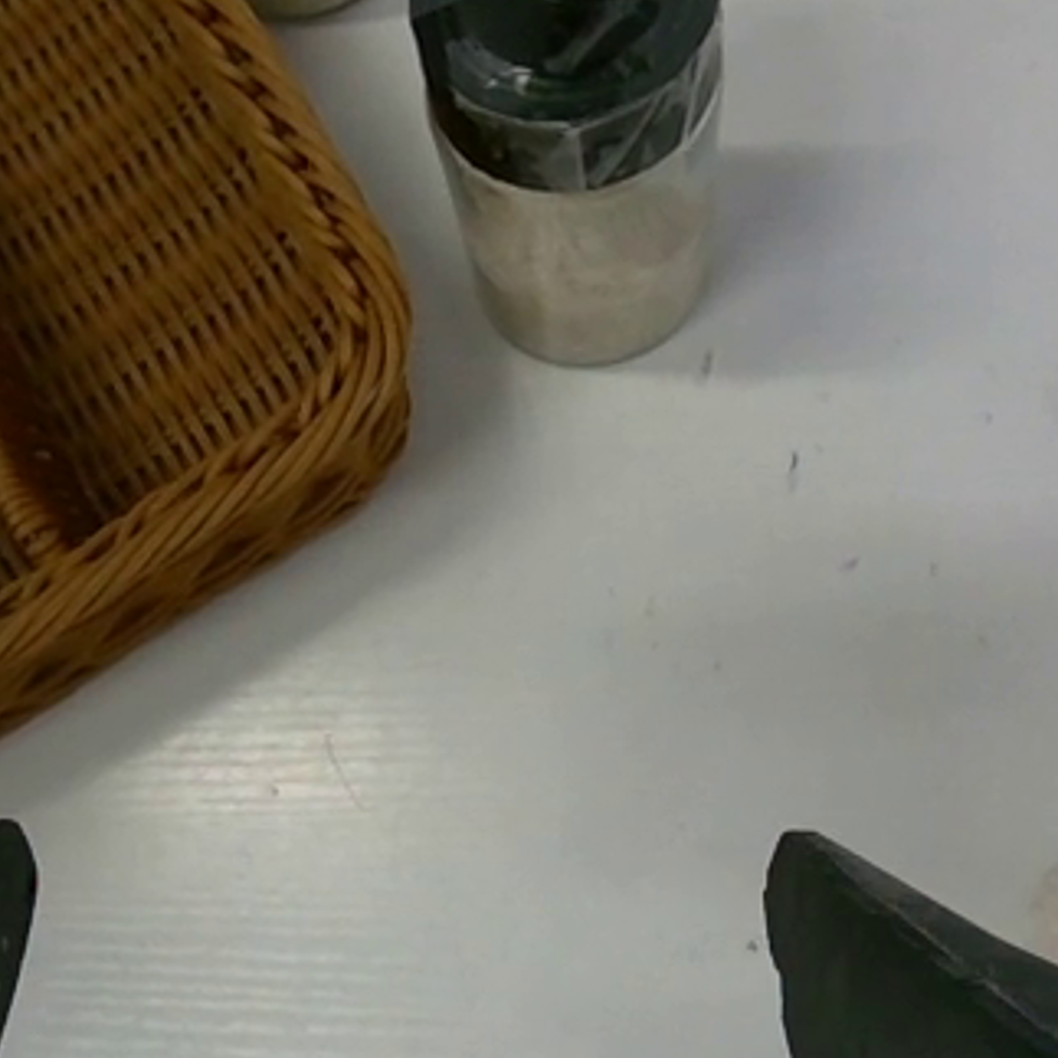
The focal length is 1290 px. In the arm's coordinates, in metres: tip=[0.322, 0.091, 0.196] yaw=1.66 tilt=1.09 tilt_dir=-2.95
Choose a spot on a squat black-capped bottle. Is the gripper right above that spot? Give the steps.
Squat black-capped bottle: at (571, 116)
Going straight down, the gripper lands at: (565, 918)
Error right in the image ~ 0.016 m
Error up in the image ~ 0.146 m
Image right, in the arm's axes = (cos(yaw), sin(yaw)) = (cos(1.66), sin(1.66)) = (-0.089, 0.996)
Image up, in the arm's axes = (-sin(yaw), cos(yaw)) = (-0.996, -0.089)
Move = error right * image right + error up * image up = 0.016 * (-0.089, 0.996) + 0.146 * (-0.996, -0.089) = (-0.147, 0.003) m
New position = tip + move = (0.322, 0.091) + (-0.147, 0.003) = (0.175, 0.094) m
Distance to move = sqrt((-0.147)**2 + 0.003**2) = 0.147 m
Lined up (within 0.02 m)? 0.147 >= 0.02, so no
